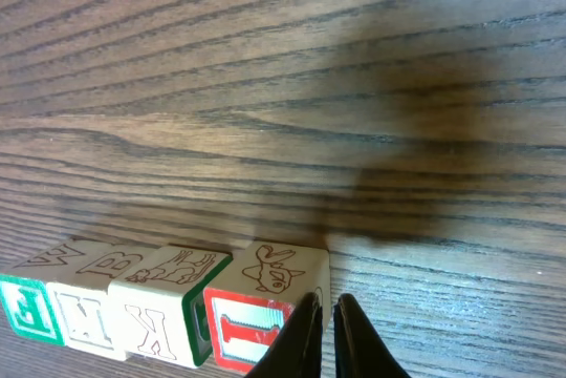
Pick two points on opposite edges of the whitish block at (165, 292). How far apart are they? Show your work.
Physical span ≈ 3.9 cm
Endpoints: (152, 355), (175, 247)
Span in pixels = √((175 − 152)² + (355 − 247)²) = 110 px
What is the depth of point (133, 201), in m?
0.138
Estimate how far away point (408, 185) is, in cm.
10.2
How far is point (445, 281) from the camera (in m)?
0.109
